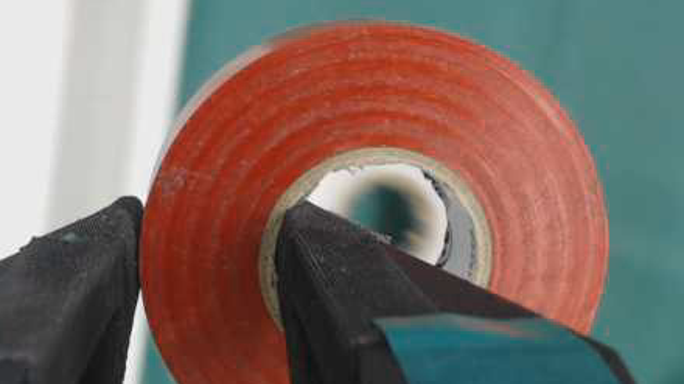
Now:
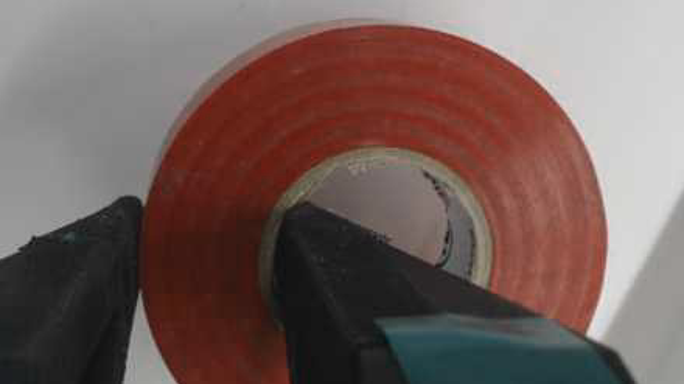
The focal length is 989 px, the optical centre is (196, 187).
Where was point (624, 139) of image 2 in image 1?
[13, 170]
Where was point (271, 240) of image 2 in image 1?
moved
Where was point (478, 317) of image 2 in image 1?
on the gripper
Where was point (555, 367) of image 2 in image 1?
on the gripper
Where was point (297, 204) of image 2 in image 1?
moved
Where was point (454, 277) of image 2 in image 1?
on the gripper
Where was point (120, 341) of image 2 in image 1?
on the gripper
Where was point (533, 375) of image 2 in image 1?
on the gripper
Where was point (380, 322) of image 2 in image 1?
on the gripper
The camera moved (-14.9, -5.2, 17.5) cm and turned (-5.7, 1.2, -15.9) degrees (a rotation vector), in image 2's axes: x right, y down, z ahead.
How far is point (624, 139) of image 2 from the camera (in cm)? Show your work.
In image 1: (13, 170)
Lens distortion: small
Without the rotation = (13, 170) rotated by (5.7, -1.2, 15.9) degrees = (15, 19)
Disparity in x = 15 - 624 = -609 px
Pixels from centre = 15 - 196 = -181 px
Depth = (focal length * move right - pixels from centre * move ahead) / disparity = (989 * (-14.9) - (-181) * 17.5) / (-609) = (-14736.1 - (-3167.5)) / (-609) = -11568.6 / (-609) = 19.0 cm
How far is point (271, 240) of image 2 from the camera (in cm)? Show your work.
In image 1: it moved, so can't triangulate
Depth by eye ~ 14.8 cm
